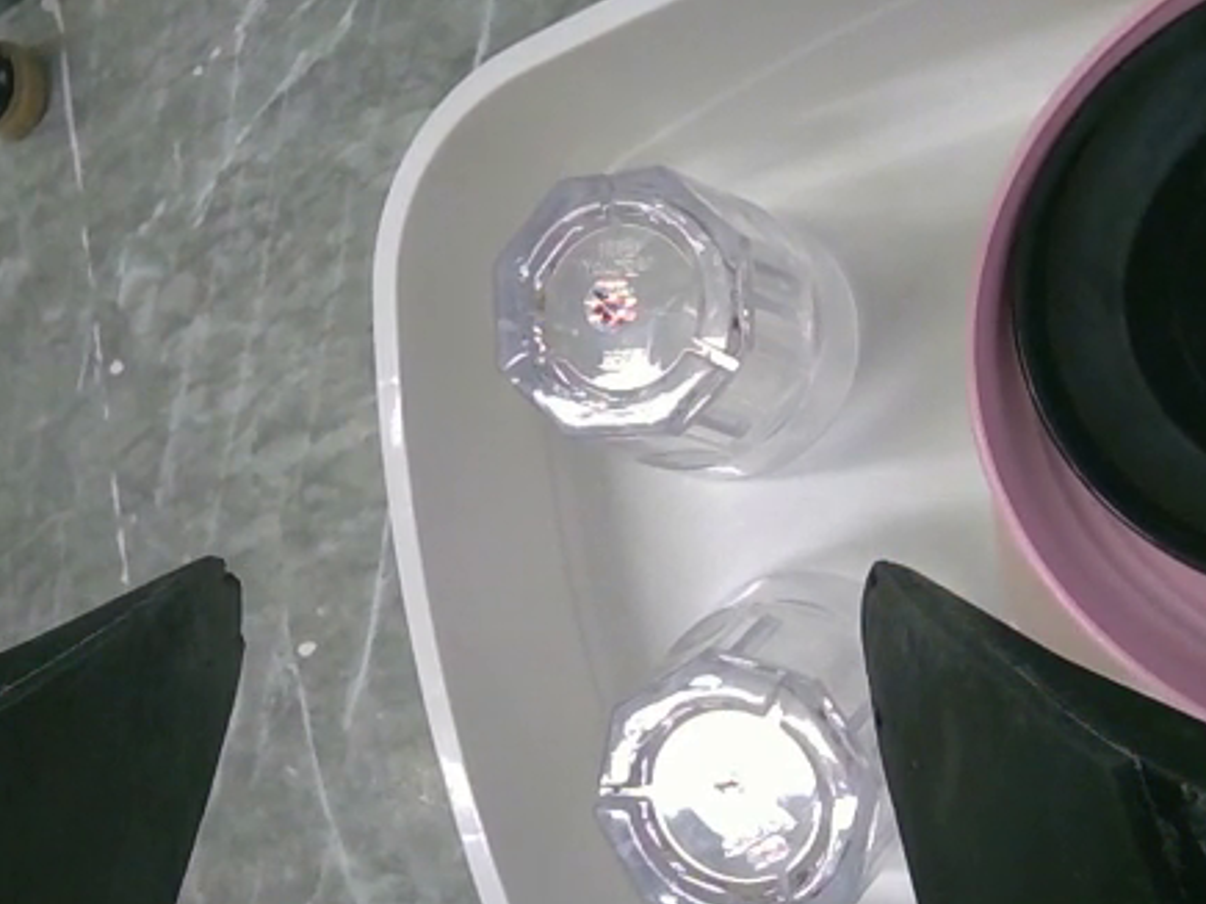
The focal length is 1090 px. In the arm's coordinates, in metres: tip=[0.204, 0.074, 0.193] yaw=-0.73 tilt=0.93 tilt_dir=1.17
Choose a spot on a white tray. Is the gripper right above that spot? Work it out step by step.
White tray: at (847, 67)
Spot straight below the gripper: (837, 502)
Error right in the picture ≈ 0.007 m
Error up in the picture ≈ 0.121 m
Picture right, in the arm's axes = (cos(yaw), sin(yaw)) = (cos(-0.73), sin(-0.73)) = (0.745, -0.667)
Picture up, in the arm's axes = (-sin(yaw), cos(yaw)) = (0.667, 0.745)
Move = error right · picture right + error up · picture up = 0.007 · (0.745, -0.667) + 0.121 · (0.667, 0.745) = (0.086, 0.085) m
New position = tip + move = (0.204, 0.074) + (0.086, 0.085) = (0.290, 0.159) m
Length of the move = √(0.086² + 0.085²) = 0.121 m
Lined up (within 0.02 m)? 0.121 ≥ 0.02, so no
